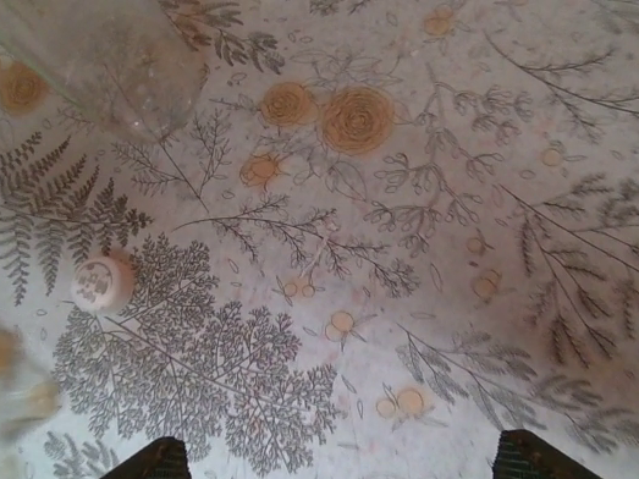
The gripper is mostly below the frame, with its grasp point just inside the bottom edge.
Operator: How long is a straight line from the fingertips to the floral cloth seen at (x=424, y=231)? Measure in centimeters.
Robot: 14.9 centimeters
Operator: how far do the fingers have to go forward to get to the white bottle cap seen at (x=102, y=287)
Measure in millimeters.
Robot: 142 millimeters
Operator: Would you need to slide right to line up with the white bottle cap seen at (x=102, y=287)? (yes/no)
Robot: No
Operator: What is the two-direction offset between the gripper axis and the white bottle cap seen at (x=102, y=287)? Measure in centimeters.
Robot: 11.8 centimeters left, 3.1 centimeters down
